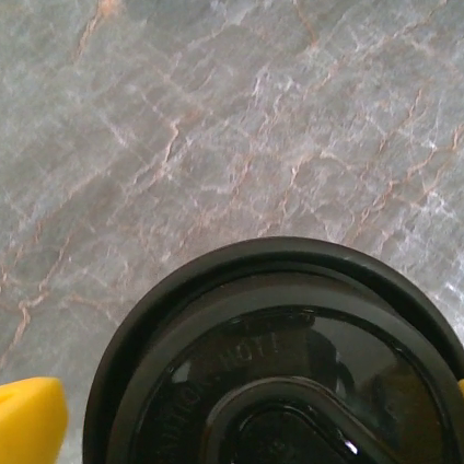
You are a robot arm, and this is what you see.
Find the offset of the black lid from the fingertip point, expressed in the gripper frame. [centimetres] Number only. Count right and down and forward as positive.
=> [0.3, -1.0, -0.3]
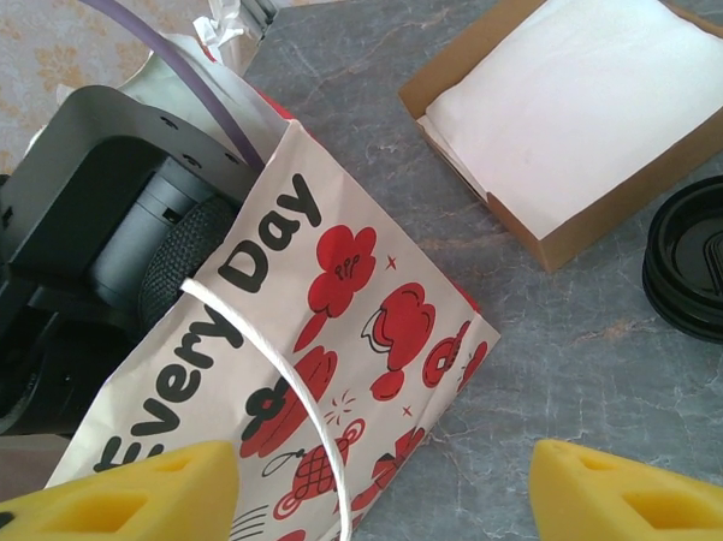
Find the offset of the brown box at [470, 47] from the fingertip point, expressed in the gripper frame. [centimetres] Number only. Count right and down and forward as positive.
=> [8.1, -8.1, 40.8]
